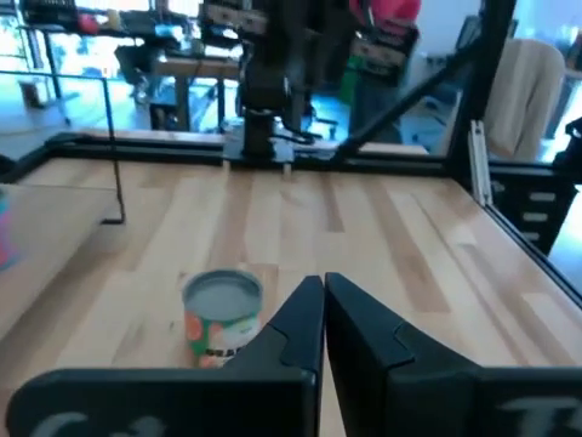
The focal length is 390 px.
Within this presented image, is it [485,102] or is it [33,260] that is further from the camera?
[485,102]

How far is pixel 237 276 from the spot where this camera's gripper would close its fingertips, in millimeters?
206

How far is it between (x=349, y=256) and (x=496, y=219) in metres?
0.27

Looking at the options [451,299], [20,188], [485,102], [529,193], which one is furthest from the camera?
[529,193]

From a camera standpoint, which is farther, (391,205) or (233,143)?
(233,143)

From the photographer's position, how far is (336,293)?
0.09 meters

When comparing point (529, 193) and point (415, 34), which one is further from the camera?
point (529, 193)

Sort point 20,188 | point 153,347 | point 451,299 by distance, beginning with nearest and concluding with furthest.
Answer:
point 153,347, point 451,299, point 20,188

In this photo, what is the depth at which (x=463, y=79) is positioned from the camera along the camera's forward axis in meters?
0.65

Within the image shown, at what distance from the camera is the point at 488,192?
0.63m

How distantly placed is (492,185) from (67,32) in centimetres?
354.4

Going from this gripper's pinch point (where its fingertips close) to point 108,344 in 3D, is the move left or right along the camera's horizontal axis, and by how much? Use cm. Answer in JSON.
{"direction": "left", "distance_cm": 16.3}

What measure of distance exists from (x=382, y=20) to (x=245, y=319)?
0.27 metres

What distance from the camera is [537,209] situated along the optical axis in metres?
0.74

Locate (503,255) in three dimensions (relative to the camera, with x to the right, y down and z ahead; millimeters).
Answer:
(270, 47, 499)

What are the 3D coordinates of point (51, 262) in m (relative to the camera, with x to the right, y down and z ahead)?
(-0.216, 0.040, 0.349)

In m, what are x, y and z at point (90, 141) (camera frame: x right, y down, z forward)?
(-0.364, -0.139, 0.703)

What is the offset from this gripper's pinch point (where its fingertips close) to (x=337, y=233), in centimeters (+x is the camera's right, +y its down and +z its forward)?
(5.2, 0.0, 40.4)

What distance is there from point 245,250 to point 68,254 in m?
0.18

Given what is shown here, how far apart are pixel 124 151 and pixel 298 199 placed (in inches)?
12.92

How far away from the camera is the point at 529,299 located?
421 millimetres

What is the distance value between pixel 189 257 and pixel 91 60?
11.417 ft

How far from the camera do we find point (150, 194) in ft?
1.89

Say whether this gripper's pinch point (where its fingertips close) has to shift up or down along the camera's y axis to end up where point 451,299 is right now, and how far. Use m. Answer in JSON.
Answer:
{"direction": "down", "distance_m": 0.065}

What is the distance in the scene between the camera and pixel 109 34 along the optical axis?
315.1 centimetres

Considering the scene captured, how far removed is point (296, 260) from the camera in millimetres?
455

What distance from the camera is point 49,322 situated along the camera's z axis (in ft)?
1.12
